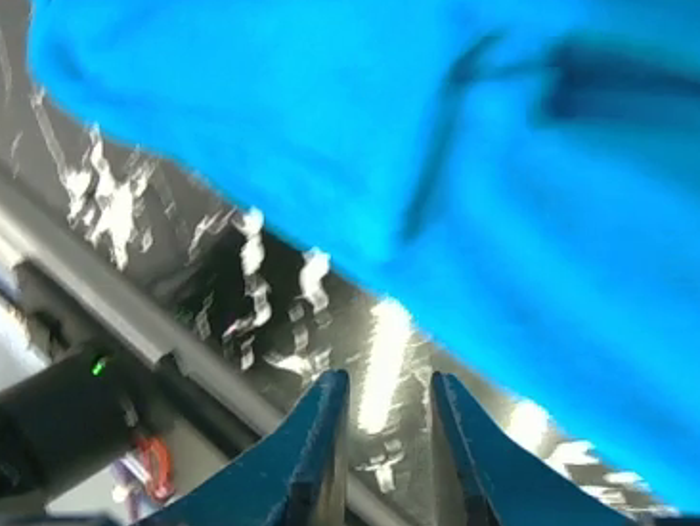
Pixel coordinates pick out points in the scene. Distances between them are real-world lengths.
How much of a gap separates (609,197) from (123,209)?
0.245 metres

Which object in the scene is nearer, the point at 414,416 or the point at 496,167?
the point at 496,167

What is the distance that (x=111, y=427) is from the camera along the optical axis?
391 mm

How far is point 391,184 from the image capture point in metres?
0.198

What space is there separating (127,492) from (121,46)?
0.316m

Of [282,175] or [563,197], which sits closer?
[563,197]

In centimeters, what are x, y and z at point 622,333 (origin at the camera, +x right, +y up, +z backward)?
(6.7, -1.7, -18.0)

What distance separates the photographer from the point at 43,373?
397 mm

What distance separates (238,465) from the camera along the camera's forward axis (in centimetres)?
9.7

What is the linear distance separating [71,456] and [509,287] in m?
0.269

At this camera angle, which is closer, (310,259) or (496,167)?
(496,167)

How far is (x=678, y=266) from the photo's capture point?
16.3 centimetres

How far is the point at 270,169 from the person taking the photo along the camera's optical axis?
0.774 feet

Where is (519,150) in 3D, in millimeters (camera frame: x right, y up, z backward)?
(39, 26, -171)

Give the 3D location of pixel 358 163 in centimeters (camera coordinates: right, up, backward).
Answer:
(0.3, 2.7, -20.3)

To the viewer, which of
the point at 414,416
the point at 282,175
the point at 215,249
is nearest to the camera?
the point at 282,175

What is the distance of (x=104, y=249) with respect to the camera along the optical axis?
1.247 feet

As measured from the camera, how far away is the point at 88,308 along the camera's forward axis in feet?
1.382

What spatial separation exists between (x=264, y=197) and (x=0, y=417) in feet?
0.689

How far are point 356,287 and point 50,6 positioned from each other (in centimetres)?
15.4

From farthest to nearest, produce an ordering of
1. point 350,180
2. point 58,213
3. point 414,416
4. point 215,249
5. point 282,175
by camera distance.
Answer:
point 58,213
point 215,249
point 414,416
point 282,175
point 350,180

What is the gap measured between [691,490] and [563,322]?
5.5 cm

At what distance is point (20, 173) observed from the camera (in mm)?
416
